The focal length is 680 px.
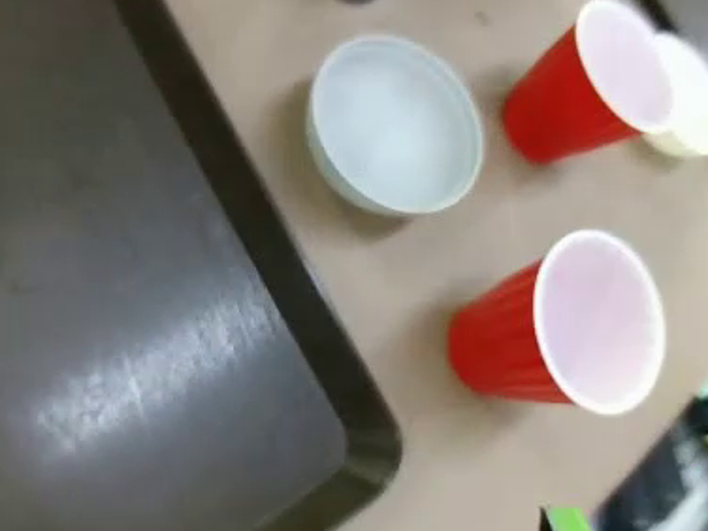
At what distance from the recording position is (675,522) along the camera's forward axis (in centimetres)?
67.4

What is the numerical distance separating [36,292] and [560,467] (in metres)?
0.349

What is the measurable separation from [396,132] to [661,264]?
0.272 meters

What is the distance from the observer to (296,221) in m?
0.397

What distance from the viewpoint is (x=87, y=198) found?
34.1 cm

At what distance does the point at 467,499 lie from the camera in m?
0.404

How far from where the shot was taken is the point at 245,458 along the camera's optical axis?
1.141 feet

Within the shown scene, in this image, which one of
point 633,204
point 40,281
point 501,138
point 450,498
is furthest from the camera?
point 633,204

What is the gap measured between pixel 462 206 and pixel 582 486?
0.214 metres

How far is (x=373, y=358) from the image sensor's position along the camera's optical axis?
1.305ft

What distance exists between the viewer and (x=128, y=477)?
12.52 inches

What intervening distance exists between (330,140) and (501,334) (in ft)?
0.498

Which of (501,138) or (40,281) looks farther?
(501,138)

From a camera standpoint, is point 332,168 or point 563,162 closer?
point 332,168

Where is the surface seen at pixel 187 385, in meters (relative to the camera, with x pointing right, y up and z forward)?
(-0.086, -0.062, 0.343)

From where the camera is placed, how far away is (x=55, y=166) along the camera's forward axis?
33.7 cm

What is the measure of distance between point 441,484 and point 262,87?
266mm

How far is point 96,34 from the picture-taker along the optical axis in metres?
0.364

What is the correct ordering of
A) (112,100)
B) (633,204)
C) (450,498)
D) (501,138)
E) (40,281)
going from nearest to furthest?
(40,281) → (112,100) → (450,498) → (501,138) → (633,204)

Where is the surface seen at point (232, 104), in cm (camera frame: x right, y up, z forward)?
(-7.2, 9.7, 39.7)

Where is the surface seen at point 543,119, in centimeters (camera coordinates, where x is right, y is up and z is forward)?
(13.1, 10.1, 45.4)

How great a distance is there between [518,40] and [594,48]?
126mm

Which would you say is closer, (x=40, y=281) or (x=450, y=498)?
(x=40, y=281)
